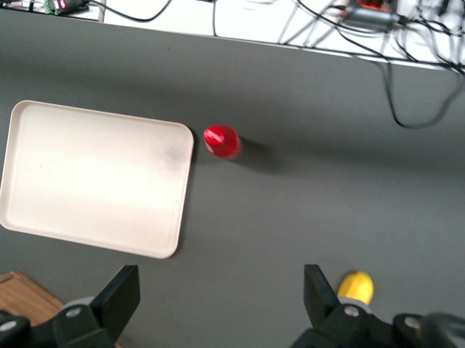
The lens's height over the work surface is 54.8 cm.
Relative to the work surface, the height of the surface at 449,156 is 0.0 cm.
